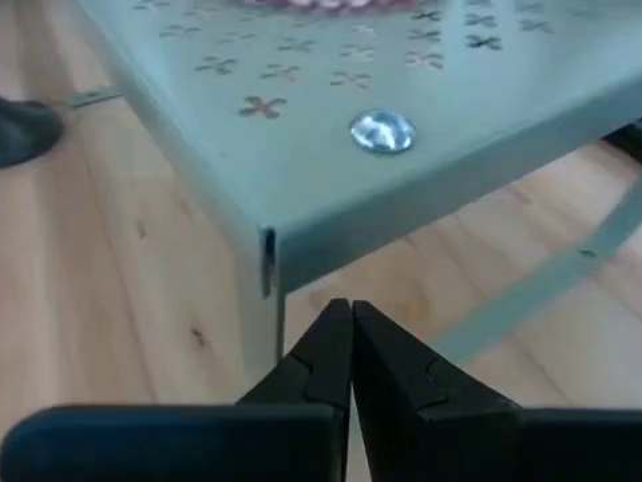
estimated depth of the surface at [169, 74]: 7 centimetres
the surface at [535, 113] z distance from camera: 7 centimetres
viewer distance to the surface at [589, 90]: 8 centimetres
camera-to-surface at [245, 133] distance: 6 centimetres
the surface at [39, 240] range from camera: 23 centimetres
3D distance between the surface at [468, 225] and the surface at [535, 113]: 19 centimetres
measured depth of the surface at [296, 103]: 7 centimetres
